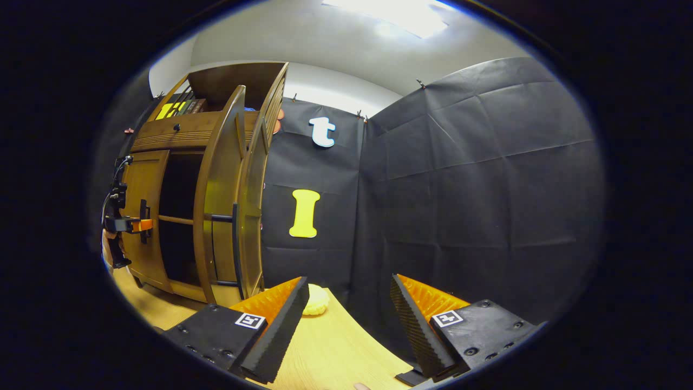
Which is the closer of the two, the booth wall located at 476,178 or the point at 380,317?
booth wall located at 476,178
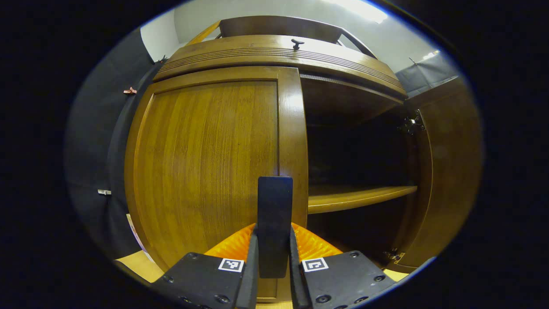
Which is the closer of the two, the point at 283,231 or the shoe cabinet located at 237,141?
point at 283,231
